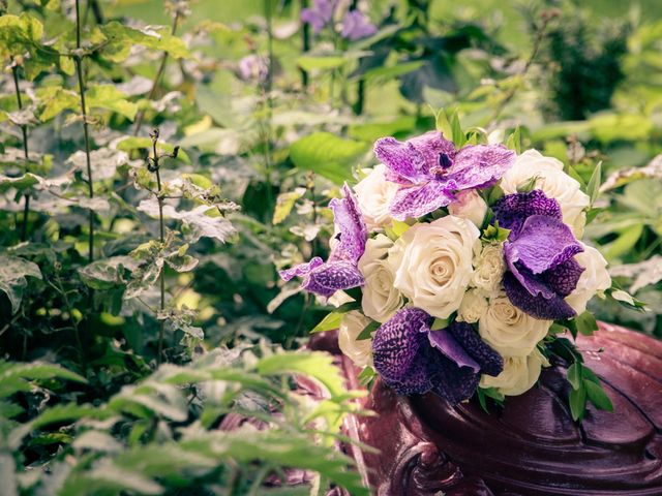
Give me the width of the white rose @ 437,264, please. approximately 7.0 cm
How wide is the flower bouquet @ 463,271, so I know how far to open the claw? approximately 20.0 cm
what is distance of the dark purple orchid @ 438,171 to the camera approximately 83.1 cm
